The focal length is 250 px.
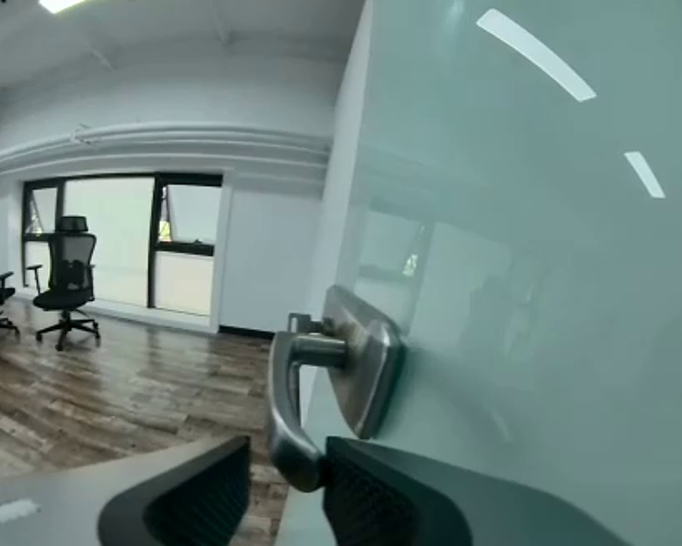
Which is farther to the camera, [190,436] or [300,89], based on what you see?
[300,89]

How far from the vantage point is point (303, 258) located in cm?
247.2

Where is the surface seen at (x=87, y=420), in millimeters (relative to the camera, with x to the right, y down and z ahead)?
(-1331, 758, 767)

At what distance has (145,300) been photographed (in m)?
2.363

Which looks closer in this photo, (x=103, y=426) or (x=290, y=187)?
(x=103, y=426)

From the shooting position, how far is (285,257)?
2.432m

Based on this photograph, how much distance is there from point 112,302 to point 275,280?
207.6cm

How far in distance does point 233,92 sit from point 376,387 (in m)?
2.799

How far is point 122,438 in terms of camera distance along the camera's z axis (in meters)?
0.777

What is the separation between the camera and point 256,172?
2.289m

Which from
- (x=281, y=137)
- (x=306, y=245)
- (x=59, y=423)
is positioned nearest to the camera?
(x=59, y=423)

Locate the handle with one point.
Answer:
(285, 407)

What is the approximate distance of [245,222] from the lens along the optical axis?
2317mm

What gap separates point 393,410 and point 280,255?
2392mm

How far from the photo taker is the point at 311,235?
246.4cm

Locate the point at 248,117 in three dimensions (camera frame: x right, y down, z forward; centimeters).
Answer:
(-78.2, -147.1, 209.7)

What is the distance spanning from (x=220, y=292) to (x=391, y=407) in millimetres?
2521

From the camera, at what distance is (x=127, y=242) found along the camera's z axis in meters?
2.256
